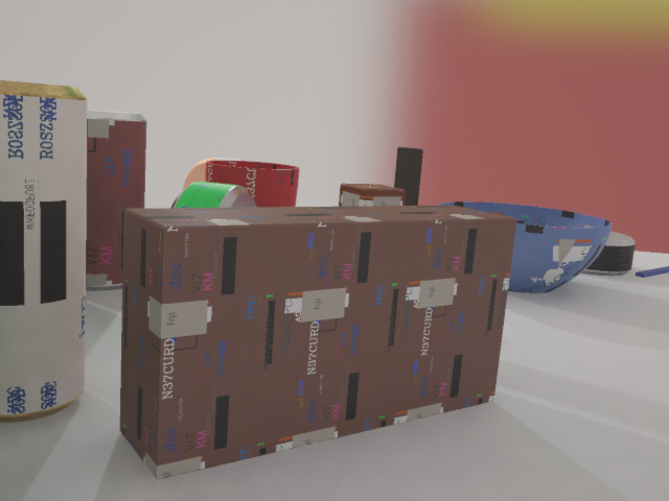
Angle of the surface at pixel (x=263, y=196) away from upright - 3 degrees
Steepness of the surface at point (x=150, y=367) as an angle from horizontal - 90 degrees
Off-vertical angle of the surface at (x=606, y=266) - 1 degree
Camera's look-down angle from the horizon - 11 degrees
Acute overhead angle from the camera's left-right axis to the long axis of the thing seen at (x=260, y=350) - 34 degrees
